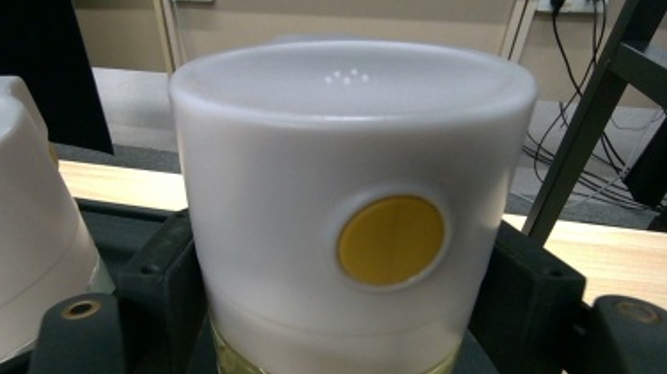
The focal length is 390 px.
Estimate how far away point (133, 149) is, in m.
1.692
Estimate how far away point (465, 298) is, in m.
0.060
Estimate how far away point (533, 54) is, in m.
1.202
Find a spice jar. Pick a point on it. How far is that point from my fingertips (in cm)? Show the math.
Where the fingertips would meet: pixel (324, 226), depth ≈ 11.2 cm
Spice jar: pixel (357, 211), depth ≈ 4.4 cm
Forward = object depth − fingertip depth = 4.4 − 11.2 = -6.8 cm
Right of the fingertips ≈ -0.2 cm
Down from the fingertips ≈ -0.6 cm
Distance = √(forward² + right² + down²) = √((-6.8)² + (-0.2)² + (-0.6)²) = 6.8 cm
